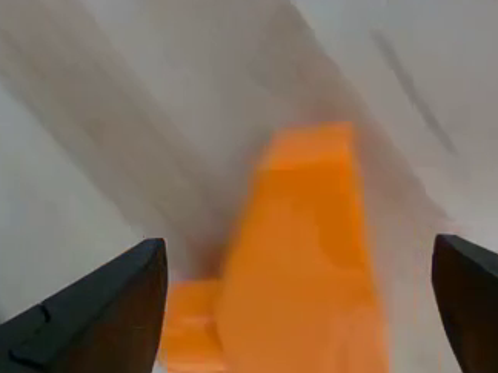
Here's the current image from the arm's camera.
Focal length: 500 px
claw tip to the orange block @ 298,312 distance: 1.2 cm
